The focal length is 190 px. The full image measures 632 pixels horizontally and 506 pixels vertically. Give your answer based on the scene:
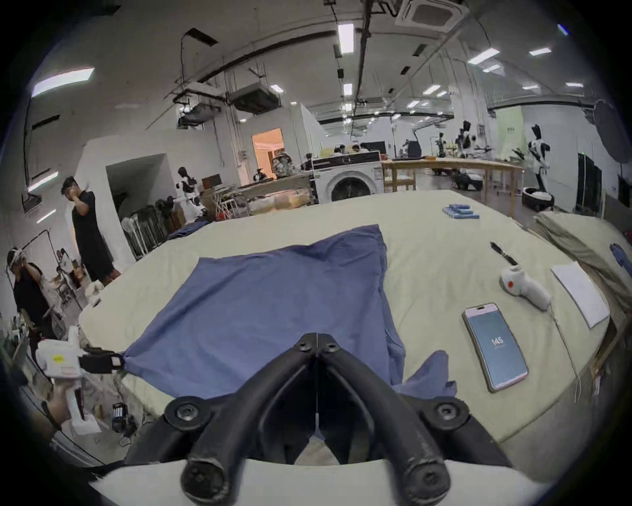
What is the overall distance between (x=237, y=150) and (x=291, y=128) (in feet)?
6.571

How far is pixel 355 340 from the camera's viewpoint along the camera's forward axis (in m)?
0.262

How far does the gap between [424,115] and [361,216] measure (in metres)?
8.578

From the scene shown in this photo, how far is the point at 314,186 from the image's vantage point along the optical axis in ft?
5.363

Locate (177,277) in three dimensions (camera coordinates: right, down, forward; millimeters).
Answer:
(-519, 90, 575)

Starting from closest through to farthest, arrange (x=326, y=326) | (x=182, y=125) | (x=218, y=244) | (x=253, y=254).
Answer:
(x=326, y=326)
(x=253, y=254)
(x=218, y=244)
(x=182, y=125)

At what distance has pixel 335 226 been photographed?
0.711 meters

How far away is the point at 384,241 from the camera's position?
526mm

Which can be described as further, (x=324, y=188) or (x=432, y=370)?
(x=324, y=188)

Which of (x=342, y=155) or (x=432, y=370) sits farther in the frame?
(x=342, y=155)

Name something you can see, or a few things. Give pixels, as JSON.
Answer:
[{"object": "phone", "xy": [495, 346]}, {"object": "pen", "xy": [503, 253]}]

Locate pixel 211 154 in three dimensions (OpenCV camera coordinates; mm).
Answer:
(-3567, -3366, 5158)

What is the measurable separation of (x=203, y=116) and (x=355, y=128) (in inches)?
229.97

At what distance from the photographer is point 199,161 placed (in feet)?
15.501

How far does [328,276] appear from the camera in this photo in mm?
433

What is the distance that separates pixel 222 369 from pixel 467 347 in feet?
1.259

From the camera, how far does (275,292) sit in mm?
415

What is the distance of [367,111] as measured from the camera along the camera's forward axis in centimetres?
598.3
